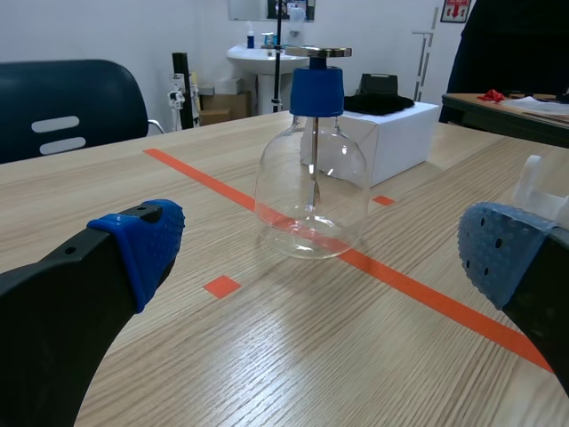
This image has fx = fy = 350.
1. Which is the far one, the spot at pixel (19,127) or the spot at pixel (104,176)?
The spot at pixel (19,127).
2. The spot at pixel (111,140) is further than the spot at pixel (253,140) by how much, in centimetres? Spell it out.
Thirty-five centimetres.
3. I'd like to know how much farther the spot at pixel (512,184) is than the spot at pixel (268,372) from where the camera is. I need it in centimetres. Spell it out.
Twenty-five centimetres.
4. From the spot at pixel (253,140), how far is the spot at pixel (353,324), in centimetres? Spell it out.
Forty-one centimetres.
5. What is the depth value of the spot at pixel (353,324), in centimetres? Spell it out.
Twenty-three centimetres.
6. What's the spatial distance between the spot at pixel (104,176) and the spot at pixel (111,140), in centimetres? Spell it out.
Fifty-seven centimetres.
